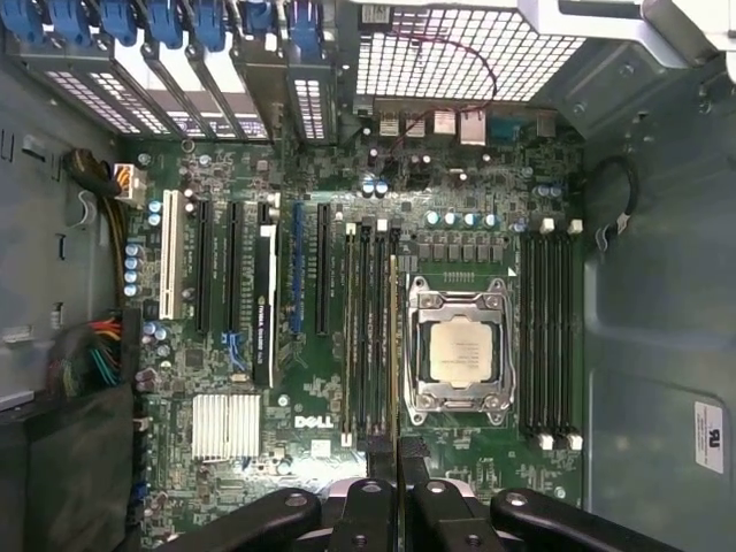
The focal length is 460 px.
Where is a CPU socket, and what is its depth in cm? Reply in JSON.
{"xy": [458, 362], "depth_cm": 31.3}
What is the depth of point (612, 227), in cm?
29.8
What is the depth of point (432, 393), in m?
0.313
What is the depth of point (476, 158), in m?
0.325
